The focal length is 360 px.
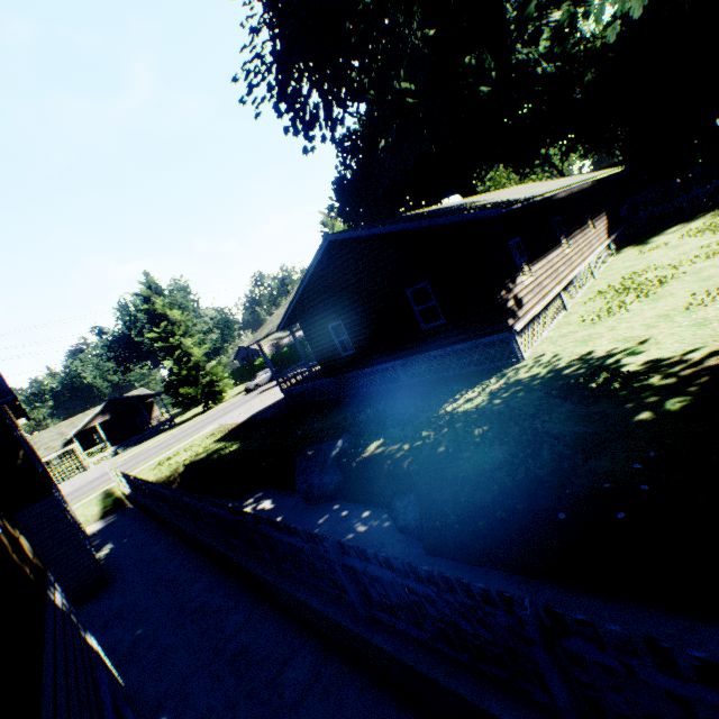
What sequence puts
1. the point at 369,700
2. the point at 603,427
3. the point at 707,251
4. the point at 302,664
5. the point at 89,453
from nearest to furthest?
1. the point at 369,700
2. the point at 302,664
3. the point at 603,427
4. the point at 707,251
5. the point at 89,453

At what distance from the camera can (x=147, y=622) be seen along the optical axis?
8.84m

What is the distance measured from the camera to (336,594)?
509 cm

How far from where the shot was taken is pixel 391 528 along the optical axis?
8.04m

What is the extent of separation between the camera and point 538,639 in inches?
102

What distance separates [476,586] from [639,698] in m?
1.10

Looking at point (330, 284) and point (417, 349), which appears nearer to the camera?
point (417, 349)

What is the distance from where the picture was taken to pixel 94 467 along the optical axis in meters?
41.5

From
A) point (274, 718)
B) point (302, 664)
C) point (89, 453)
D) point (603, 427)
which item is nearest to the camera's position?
point (274, 718)

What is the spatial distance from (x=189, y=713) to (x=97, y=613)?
22.5ft

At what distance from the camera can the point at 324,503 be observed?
10562mm

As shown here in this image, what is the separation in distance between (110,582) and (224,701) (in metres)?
9.05

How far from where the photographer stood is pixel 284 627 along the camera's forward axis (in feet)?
22.0

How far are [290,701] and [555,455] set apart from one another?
563cm

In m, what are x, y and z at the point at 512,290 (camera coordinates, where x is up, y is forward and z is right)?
(2.25, 11.73, 5.00)

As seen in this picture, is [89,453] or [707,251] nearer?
[707,251]

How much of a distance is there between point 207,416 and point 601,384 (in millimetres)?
39027

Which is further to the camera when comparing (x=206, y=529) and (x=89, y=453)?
(x=89, y=453)

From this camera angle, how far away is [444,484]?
6930 millimetres

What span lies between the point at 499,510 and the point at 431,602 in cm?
241

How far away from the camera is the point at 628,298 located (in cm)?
1262

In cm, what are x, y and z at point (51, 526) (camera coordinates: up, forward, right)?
(-536, 1155, -991)

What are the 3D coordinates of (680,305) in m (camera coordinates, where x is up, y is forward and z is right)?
(1.52, 10.02, 8.94)
